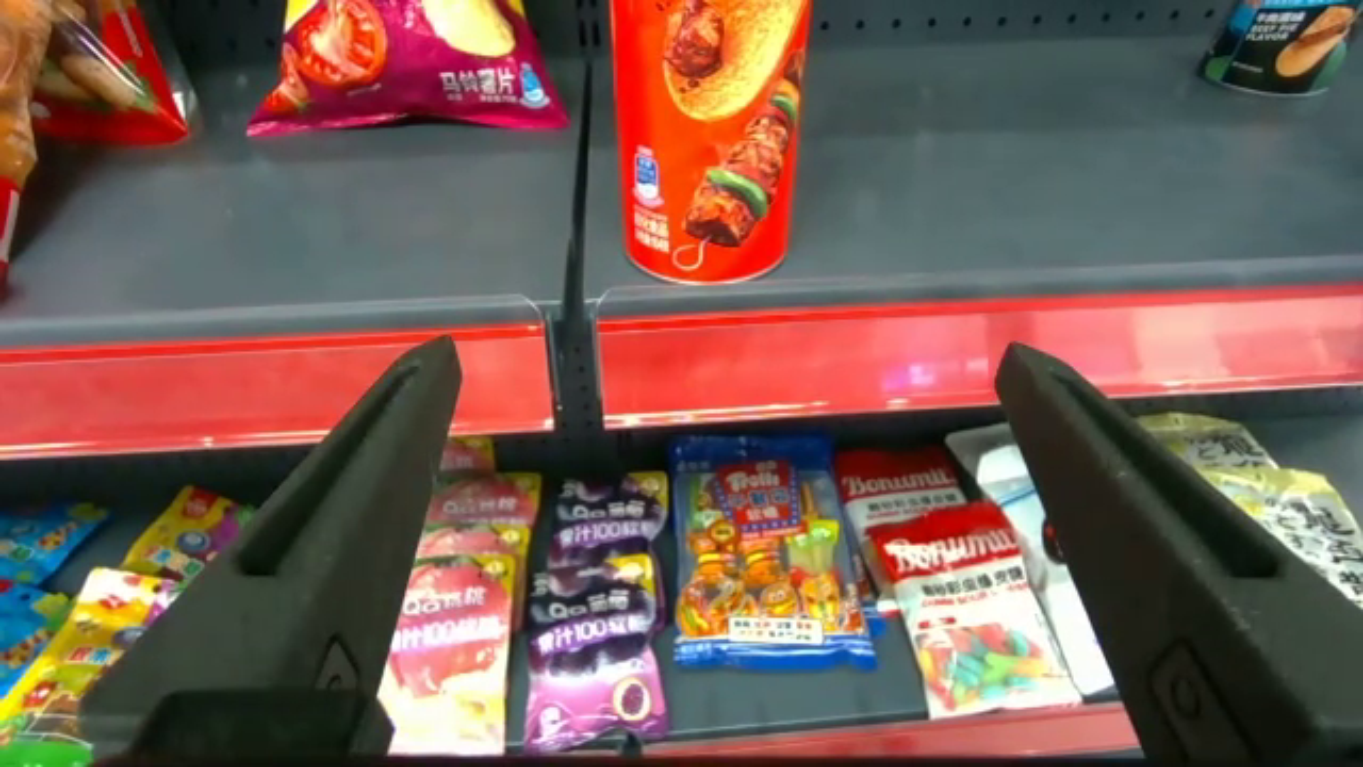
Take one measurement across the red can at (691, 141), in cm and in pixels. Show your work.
True size ~ 6.0 cm
Endpoints: (620, 141), (797, 141)
Size in pixels = 797 - 620 = 177 px
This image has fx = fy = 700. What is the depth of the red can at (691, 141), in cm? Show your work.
Distance = focal length * true size / size in pixels = 700 * 6.0 / 177 = 23.7 cm
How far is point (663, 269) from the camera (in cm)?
25.7
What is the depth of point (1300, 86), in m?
0.391
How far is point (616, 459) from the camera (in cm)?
70.3
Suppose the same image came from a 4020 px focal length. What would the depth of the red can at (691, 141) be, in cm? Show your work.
Distance = focal length * true size / size in pixels = 4020 * 6.0 / 177 = 136.3 cm
